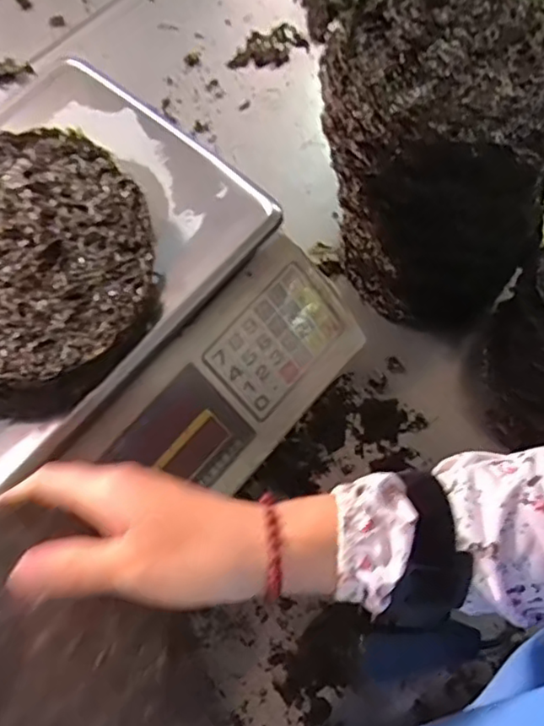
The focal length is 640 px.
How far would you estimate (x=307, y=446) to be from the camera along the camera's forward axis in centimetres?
71.9

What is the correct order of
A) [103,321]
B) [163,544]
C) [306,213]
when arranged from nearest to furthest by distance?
[163,544]
[103,321]
[306,213]

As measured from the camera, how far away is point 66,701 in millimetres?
289

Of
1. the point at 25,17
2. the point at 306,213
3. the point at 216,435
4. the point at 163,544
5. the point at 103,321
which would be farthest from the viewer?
the point at 25,17

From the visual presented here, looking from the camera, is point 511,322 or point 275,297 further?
point 511,322

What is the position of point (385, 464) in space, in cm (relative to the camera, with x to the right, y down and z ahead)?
(13.0, 11.6, 71.4)

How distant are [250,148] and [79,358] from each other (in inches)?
21.97

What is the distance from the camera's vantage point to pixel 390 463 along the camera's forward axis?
714mm

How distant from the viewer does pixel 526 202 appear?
0.628 metres

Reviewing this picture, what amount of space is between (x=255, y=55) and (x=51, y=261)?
2.078 feet

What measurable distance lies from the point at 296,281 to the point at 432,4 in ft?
0.868

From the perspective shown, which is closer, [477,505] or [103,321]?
[477,505]

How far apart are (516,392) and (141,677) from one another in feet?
1.747

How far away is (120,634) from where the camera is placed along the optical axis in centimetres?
29.6

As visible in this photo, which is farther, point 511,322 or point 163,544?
point 511,322

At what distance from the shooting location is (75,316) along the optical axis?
0.426m

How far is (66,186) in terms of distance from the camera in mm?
465

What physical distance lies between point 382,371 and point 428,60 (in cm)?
34.2

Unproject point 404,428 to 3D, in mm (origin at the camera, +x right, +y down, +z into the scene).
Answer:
(154, 76, 729)

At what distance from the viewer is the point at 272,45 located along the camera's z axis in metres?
0.950

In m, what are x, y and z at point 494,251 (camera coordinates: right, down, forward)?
(0.235, -0.116, 0.673)

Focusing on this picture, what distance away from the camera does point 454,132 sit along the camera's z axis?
1.631 ft

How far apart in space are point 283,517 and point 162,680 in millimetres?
97
